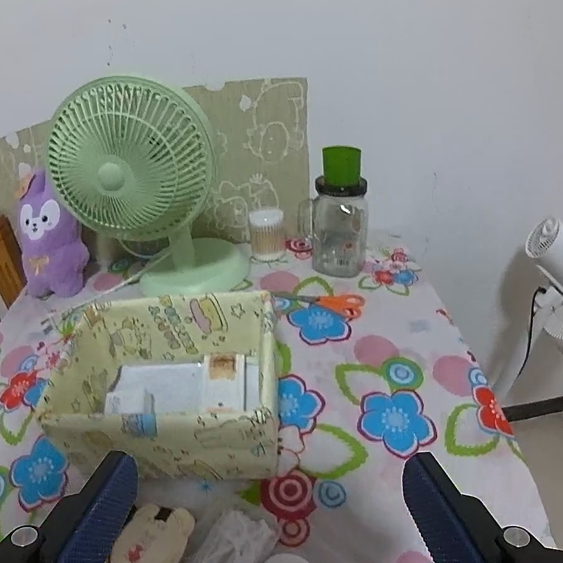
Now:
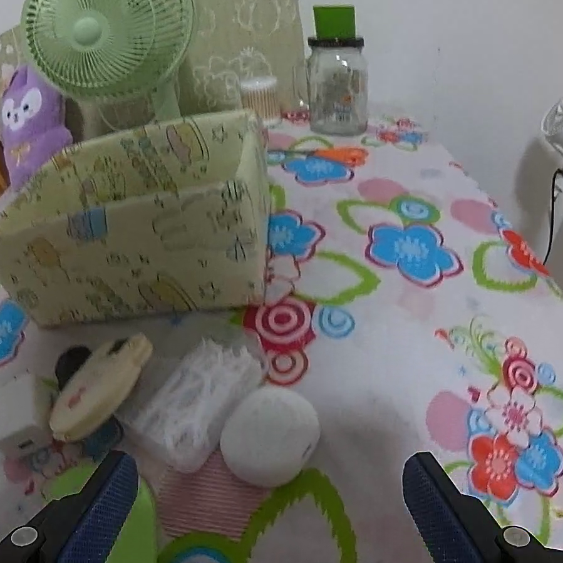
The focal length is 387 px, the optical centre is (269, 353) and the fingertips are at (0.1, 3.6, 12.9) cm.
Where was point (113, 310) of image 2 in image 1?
[153, 474]
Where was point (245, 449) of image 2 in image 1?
out of view
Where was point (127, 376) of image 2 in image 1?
[179, 546]
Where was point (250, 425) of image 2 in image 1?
out of view
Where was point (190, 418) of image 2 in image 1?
out of view
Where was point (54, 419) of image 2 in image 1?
out of view
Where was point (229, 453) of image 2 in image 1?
out of view
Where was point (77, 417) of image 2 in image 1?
out of view
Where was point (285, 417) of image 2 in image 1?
out of view
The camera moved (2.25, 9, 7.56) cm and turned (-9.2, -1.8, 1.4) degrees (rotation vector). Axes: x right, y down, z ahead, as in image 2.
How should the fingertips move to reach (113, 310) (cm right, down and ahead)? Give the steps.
In image 1: (153, 474)
Lens distortion: too large to triangulate
Estimated depth ≈ 26.7 cm
Right of the camera ≈ -11.5 cm
Down from the camera ≈ -3.1 cm
Offset = (right, down, depth) − fingertips = (-11.5, -3.1, 26.7) − (0.1, 3.6, 12.9) = (-11.6, -6.7, 13.8) cm
Between the fingers? no
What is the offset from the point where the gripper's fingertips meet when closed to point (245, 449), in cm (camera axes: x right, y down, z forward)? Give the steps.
In image 1: out of view, so can't triangulate
Estimated depth ≈ 19.0 cm
Right of the camera = (x − centre x) × depth / focal length = (245 − 269) × 19.0 / 387 = -1.2 cm
Down from the camera = (y − centre y) × depth / focal length = (449 − 353) × 19.0 / 387 = 4.7 cm
Offset = (right, down, depth) − fingertips = (-1.2, 4.7, 19.0) − (0.1, 3.6, 12.9) = (-1.3, 1.1, 6.1) cm
Between the fingers? no
